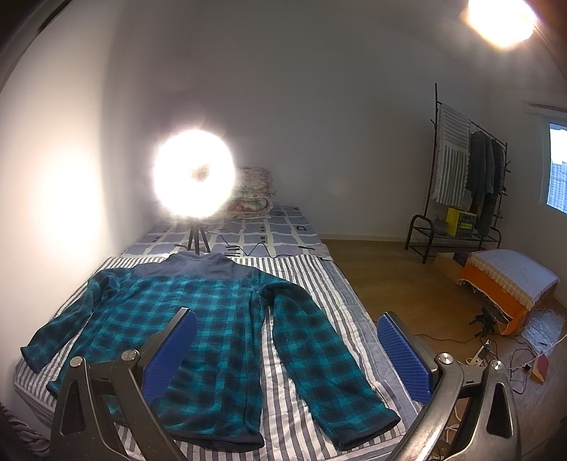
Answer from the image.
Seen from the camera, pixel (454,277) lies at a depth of 138 cm.
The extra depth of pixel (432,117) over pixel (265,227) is 23 cm.
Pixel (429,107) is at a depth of 139 cm.
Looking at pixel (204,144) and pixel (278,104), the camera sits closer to pixel (204,144).
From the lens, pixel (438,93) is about 128 cm away.
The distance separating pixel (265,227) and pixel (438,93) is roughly 207 cm.
